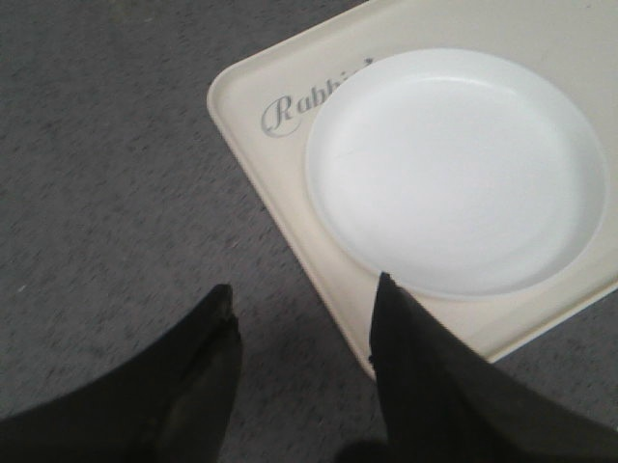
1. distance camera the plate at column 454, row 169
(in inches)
About 12.5 inches.
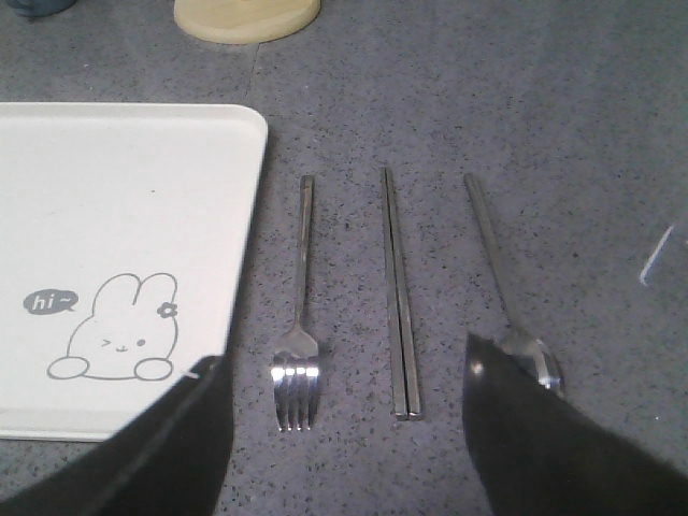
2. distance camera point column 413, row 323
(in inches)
About 12.0 inches.
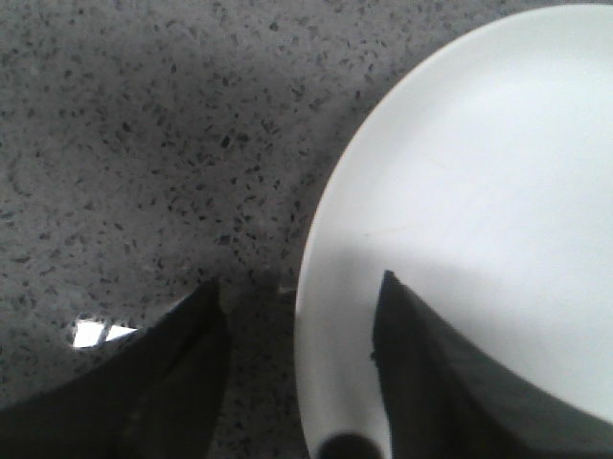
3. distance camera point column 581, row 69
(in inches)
About 5.9 inches.
